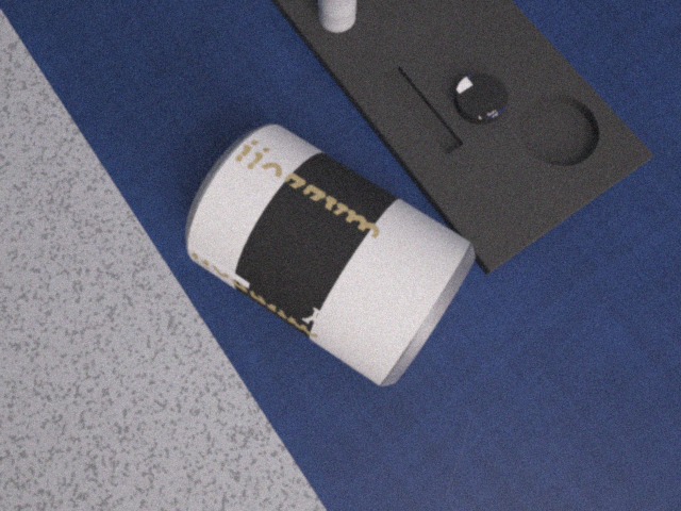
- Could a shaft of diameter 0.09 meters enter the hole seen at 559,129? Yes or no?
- no
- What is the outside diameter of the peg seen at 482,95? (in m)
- 0.03 meters
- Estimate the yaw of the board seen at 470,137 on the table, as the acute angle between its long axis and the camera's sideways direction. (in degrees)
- 55 degrees
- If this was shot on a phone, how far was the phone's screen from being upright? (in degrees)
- 74 degrees
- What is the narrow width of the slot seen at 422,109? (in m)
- 0.01 meters
